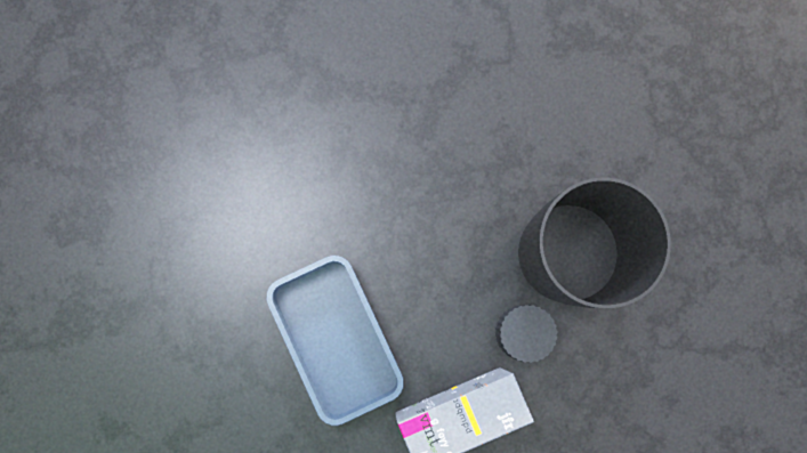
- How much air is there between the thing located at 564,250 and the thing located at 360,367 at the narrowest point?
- 11.4 cm
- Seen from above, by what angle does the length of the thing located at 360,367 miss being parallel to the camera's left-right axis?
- 65°
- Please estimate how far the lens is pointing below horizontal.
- 85°
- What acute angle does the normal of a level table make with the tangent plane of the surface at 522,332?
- 90°
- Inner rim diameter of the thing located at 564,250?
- 8.0 cm
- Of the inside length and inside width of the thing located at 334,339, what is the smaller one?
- 5.9 cm
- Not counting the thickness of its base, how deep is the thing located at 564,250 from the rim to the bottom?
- 10.9 cm
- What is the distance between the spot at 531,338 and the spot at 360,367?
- 13.0 cm
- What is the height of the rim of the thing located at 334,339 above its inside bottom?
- 3.2 cm
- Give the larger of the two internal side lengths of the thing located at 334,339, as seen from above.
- 10.5 cm
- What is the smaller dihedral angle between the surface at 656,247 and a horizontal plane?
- 89°
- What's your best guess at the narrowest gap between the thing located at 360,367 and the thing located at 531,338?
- 7.7 cm
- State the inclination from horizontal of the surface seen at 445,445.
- 0°
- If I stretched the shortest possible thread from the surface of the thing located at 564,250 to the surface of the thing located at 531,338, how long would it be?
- 0.9 cm
